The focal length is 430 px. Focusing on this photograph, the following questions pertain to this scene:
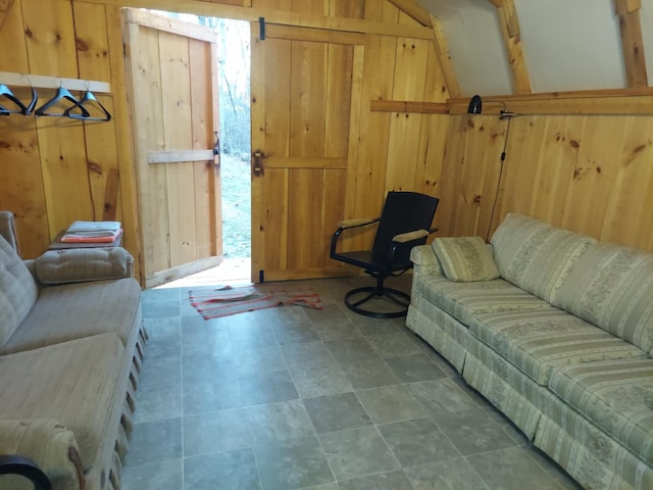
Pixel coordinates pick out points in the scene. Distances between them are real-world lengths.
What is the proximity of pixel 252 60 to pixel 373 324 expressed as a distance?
84.9 inches

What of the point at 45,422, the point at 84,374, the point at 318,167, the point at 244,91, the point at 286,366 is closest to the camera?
the point at 45,422

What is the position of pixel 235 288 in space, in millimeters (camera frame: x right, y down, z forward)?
(-757, 359, 3568)

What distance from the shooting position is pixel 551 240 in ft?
8.30

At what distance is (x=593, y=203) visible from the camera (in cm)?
255

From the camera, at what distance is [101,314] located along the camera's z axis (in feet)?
6.48

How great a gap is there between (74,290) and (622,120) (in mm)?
3061

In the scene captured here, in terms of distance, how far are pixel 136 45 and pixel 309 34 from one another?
1284 mm

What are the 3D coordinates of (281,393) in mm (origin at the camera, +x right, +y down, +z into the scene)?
(-234, 764, 2215)

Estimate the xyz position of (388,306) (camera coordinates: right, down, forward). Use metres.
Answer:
(0.48, 0.48, 3.36)

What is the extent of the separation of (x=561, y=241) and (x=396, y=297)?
1.39 meters

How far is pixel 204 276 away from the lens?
391 cm

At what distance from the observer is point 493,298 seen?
242 cm

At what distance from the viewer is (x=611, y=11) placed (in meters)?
2.12

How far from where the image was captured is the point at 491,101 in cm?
332

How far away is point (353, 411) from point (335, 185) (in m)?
2.09

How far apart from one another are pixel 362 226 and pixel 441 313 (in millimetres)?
1341

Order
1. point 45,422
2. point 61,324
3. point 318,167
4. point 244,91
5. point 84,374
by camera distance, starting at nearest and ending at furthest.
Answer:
point 45,422
point 84,374
point 61,324
point 318,167
point 244,91

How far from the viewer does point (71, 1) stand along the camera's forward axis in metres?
2.79

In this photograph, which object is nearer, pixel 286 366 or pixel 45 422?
pixel 45 422

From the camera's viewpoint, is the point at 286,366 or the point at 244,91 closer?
the point at 286,366

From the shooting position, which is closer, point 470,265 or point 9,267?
point 9,267

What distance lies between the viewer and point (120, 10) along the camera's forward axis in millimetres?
2898
